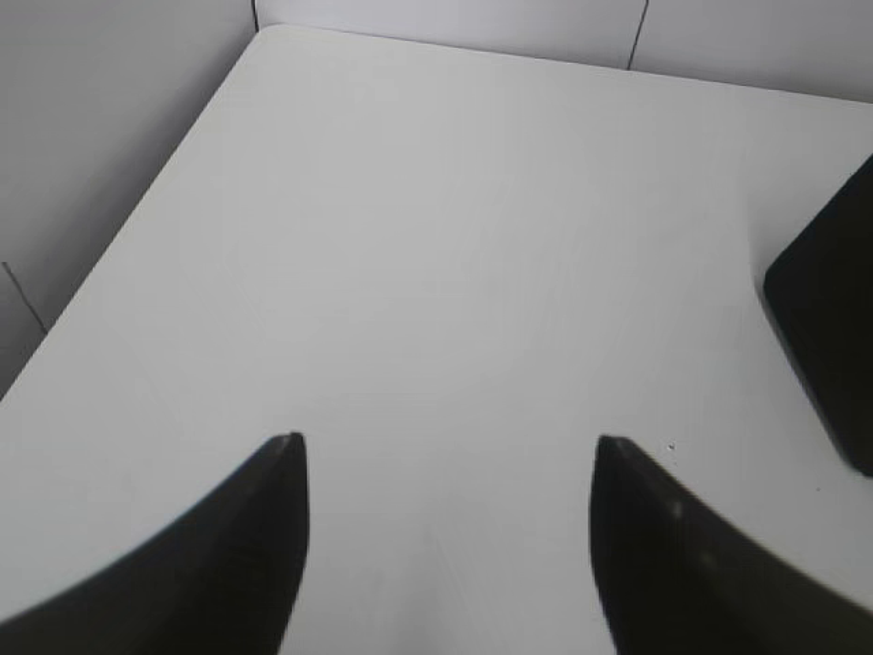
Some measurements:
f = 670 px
Prompt: To get my fingers lined up with the bag at (x=832, y=343), which way and how far do I move sideways?
Response: Right by 23.6 cm

Prompt: Would the gripper still be short of the bag at (x=832, y=343) after advancing 50 cm in the direction it points? Reply YES or NO.
Response: NO

